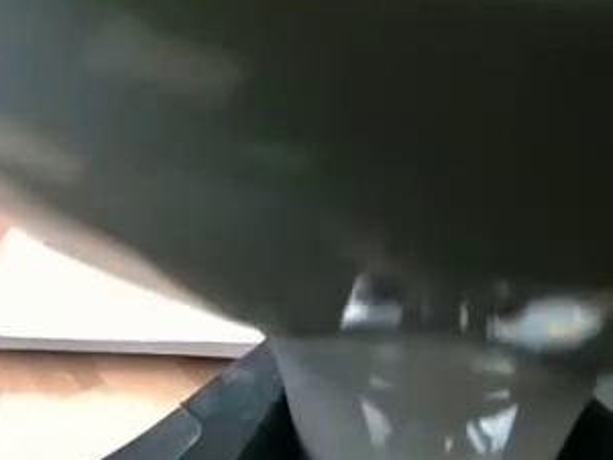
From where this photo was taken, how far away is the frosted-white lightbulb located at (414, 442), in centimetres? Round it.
6 centimetres

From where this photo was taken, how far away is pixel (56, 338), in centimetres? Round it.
23 centimetres

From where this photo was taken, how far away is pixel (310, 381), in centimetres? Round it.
7 centimetres

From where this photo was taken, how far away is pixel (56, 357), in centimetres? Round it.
23 centimetres

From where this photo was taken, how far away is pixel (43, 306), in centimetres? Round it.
24 centimetres

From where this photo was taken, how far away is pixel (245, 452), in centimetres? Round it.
7 centimetres

